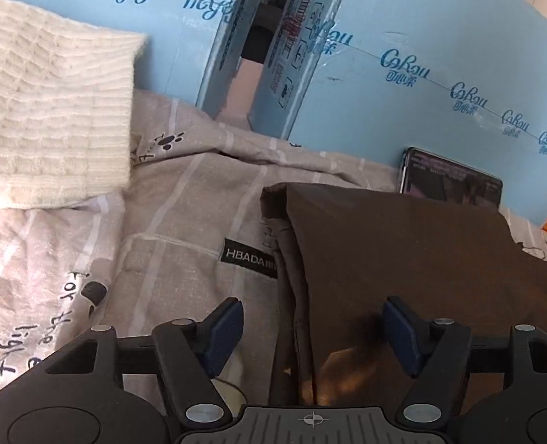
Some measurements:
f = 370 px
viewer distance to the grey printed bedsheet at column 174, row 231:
209 mm.
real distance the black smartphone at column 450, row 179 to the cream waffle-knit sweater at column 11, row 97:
412 mm.
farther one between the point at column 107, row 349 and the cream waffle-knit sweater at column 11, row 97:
The cream waffle-knit sweater at column 11, row 97.
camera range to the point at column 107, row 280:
160 mm.
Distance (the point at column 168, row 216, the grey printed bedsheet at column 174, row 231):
14 mm.
